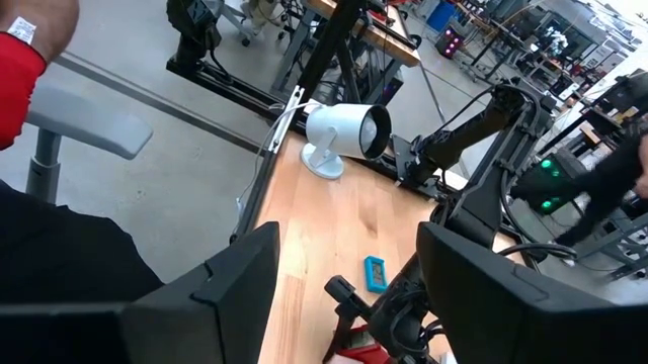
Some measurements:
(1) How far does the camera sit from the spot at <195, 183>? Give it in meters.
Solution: 1.60 meters
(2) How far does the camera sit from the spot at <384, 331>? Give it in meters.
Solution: 0.38 meters
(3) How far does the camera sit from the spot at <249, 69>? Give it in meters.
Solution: 2.57 meters
